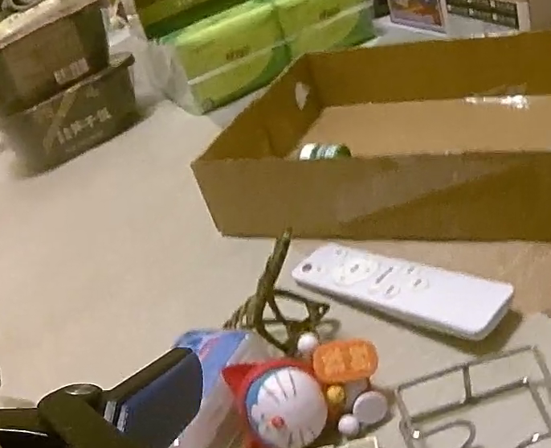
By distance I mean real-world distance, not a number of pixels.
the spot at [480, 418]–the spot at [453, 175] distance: 0.15 meters.
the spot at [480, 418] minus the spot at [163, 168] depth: -0.35 meters.
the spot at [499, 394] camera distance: 0.27 meters.
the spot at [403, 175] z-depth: 0.36 meters.
